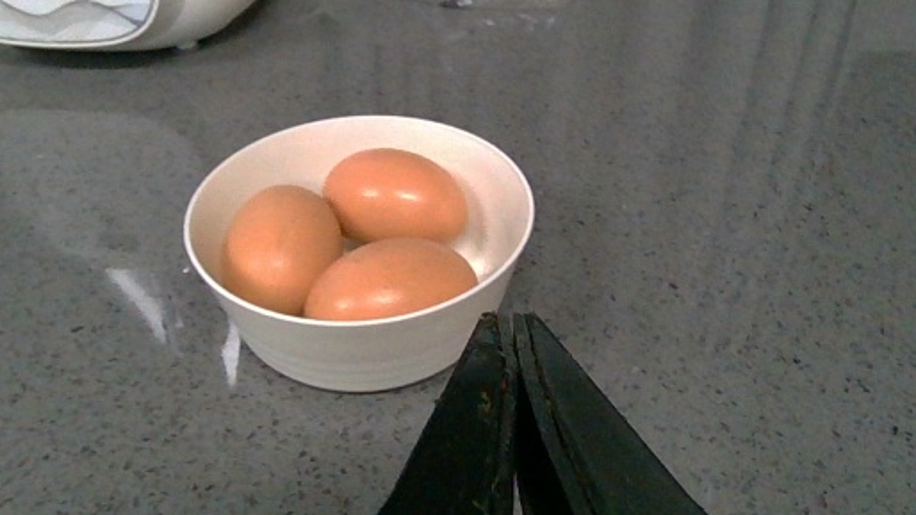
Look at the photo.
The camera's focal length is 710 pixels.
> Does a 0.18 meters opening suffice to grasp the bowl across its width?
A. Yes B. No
A
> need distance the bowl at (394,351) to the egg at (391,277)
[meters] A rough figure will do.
0.02 meters.
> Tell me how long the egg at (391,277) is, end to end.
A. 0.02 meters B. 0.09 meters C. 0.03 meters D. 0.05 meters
D
